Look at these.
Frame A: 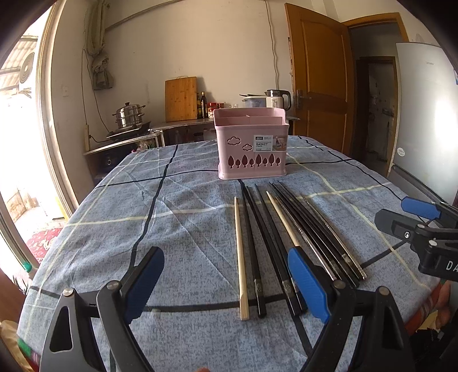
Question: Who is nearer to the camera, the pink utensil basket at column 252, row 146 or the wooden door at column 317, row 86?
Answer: the pink utensil basket

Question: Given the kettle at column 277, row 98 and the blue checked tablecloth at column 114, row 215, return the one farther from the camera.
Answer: the kettle

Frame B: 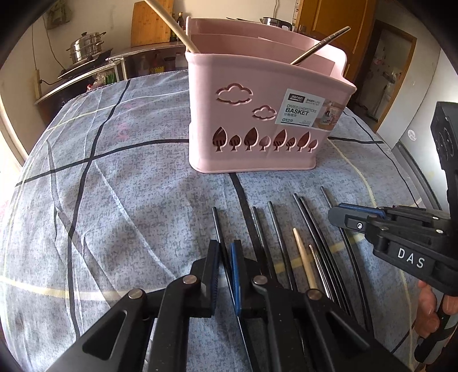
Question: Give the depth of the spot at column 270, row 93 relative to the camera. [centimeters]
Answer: 10.9cm

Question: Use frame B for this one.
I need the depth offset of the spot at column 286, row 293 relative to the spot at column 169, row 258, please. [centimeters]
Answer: -5.0cm

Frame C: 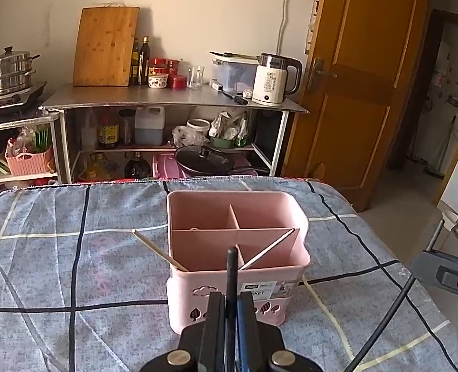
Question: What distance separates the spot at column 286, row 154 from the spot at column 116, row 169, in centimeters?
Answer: 96.3cm

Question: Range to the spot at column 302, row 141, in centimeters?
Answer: 158.9cm

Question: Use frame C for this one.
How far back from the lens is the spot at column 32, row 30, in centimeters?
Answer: 115.2cm

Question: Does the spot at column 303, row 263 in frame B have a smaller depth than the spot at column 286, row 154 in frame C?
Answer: yes

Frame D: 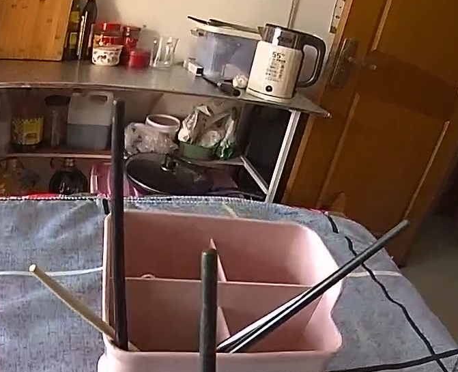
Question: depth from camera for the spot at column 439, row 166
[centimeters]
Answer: 177.2cm

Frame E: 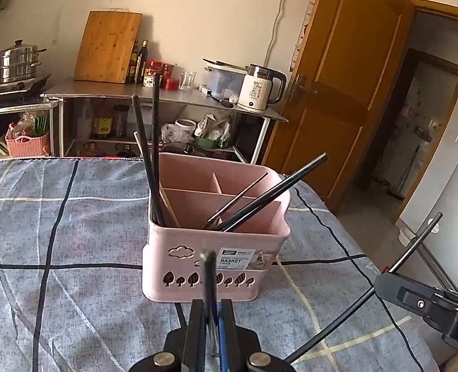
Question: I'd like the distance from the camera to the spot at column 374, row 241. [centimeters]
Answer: 206.9cm

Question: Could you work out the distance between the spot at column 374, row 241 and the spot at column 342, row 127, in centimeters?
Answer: 110.8cm

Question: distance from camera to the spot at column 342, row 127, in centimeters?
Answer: 163.4cm

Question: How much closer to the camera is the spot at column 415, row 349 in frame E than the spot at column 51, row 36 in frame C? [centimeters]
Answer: 93.1cm

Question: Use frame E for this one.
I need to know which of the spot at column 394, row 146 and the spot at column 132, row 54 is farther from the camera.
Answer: the spot at column 394, row 146

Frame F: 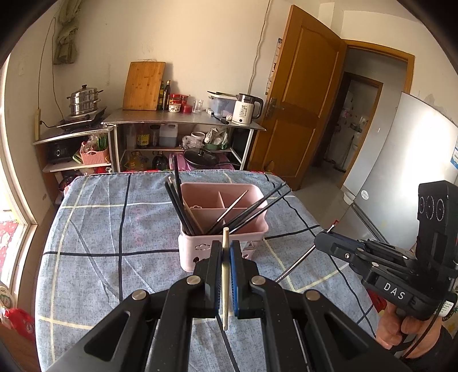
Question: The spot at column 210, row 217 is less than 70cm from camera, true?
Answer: yes

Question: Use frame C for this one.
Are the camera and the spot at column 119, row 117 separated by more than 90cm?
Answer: yes

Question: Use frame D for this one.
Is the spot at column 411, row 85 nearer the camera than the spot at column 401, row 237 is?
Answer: yes

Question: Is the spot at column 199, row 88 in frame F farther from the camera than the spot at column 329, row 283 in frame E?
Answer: yes

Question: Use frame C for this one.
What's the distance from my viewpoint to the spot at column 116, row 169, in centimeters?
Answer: 158.9cm

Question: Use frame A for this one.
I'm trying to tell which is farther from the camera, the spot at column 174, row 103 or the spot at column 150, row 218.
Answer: the spot at column 174, row 103

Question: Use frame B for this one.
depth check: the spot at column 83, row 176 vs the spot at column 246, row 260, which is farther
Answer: the spot at column 83, row 176

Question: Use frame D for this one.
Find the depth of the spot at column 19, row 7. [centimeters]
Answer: 125.9cm

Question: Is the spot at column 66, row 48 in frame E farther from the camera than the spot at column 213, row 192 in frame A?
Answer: yes

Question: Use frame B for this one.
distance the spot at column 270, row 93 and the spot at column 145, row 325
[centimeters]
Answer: 15.7cm

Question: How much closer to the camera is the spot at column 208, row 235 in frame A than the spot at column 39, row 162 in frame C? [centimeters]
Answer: 86.8cm

